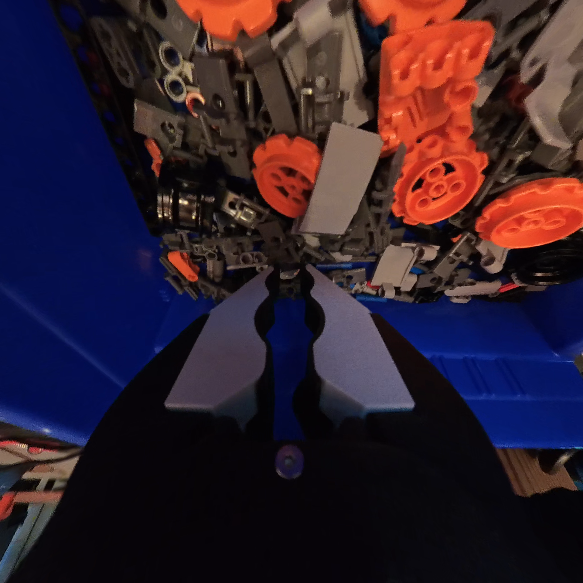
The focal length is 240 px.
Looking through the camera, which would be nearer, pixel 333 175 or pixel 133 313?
pixel 333 175

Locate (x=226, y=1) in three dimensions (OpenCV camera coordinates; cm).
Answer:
(-1.7, -7.5, 6.3)

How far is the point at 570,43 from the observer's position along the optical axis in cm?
7.3

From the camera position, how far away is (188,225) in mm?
108

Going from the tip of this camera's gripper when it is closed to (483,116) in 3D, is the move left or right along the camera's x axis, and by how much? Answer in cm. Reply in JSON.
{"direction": "right", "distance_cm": 7.1}

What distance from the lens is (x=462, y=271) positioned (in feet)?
0.538

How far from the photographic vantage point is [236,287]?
0.529ft

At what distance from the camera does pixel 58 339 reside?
0.268ft

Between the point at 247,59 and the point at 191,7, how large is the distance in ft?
0.056

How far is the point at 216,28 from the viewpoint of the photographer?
0.218 feet

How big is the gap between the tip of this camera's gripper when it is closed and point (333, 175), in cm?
6.9

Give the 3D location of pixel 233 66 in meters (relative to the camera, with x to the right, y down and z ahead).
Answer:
(-0.019, -0.074, 0.081)

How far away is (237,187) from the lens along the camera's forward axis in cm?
11.3

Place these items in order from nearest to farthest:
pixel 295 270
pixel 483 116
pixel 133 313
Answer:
pixel 483 116 → pixel 133 313 → pixel 295 270

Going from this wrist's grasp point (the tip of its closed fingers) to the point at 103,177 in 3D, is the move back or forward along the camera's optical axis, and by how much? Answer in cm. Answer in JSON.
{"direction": "back", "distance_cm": 5.9}

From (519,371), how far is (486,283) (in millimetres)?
61

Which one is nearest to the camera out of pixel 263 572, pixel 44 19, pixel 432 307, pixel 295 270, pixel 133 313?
pixel 263 572

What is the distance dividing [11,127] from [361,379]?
4.53 inches

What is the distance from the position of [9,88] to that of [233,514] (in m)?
0.111

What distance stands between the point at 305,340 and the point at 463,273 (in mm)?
116

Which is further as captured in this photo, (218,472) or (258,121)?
(258,121)

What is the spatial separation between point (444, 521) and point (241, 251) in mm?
126

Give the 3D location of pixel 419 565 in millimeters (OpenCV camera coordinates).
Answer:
(20, 42, 37)

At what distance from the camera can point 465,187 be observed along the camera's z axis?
0.109m

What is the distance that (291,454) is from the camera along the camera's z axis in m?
0.051

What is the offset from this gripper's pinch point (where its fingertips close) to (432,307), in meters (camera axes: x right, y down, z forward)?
(0.107, 0.027, 0.033)

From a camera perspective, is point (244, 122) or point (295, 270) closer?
point (244, 122)
